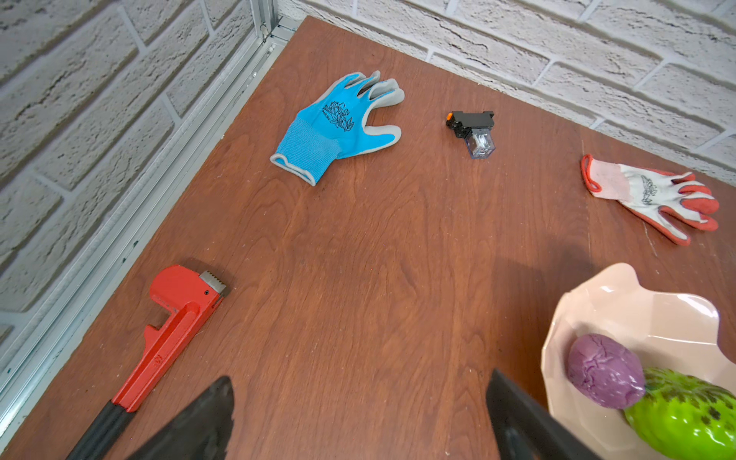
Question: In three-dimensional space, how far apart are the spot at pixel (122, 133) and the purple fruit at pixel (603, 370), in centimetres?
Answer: 55.2 cm.

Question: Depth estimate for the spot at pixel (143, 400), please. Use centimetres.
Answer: 21.7 cm.

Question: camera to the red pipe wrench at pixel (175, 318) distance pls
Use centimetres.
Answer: 23.1 cm.

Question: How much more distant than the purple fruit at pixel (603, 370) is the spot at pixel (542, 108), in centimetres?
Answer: 23.6 cm.

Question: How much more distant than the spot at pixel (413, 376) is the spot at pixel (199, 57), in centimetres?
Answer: 10.2 cm.

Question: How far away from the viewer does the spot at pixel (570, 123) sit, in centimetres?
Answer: 46.8 cm.

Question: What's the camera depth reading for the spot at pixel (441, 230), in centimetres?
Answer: 33.5 cm.

